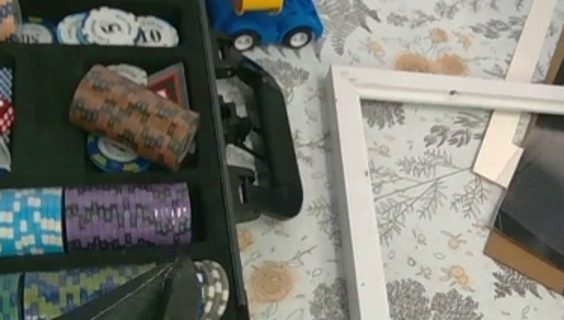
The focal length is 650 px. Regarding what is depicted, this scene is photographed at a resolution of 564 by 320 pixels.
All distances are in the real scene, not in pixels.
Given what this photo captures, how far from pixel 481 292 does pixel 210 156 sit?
0.22 metres

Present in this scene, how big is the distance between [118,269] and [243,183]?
10.4 cm

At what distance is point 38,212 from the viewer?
37.9 centimetres

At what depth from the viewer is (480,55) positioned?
2.016ft

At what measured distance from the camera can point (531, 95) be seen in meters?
0.58

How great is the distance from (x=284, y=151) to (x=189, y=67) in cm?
8.9

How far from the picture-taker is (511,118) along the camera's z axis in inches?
22.53

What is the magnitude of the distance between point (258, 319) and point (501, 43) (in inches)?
14.86

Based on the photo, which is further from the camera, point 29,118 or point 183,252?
point 29,118

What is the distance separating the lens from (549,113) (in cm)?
58.3

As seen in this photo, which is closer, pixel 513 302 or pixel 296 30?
pixel 513 302

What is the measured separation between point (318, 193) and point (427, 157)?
10.4cm

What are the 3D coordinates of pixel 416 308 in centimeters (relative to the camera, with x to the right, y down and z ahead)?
(9.8, 10.7, 45.6)

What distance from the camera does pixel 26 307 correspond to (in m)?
0.35

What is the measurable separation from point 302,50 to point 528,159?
0.22 meters

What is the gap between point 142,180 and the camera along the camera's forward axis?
1.355 ft

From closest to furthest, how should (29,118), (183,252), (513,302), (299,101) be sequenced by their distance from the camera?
(183,252)
(29,118)
(513,302)
(299,101)

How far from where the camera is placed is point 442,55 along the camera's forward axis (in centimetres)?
60.5

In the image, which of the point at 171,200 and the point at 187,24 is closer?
the point at 171,200

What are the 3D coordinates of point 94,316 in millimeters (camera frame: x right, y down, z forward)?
(-30, 25, 110)

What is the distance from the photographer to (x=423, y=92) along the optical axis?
56.4 centimetres

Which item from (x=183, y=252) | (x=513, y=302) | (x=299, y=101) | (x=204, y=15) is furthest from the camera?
(x=299, y=101)

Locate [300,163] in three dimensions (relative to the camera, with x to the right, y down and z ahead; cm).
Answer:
(1.6, 0.3, 51.0)
